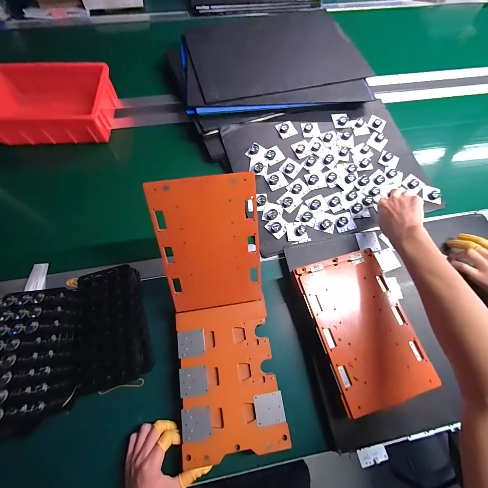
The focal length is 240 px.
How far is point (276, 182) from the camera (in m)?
0.58
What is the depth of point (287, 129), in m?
0.63
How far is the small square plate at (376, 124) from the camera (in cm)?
66.3
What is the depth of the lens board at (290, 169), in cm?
60.3
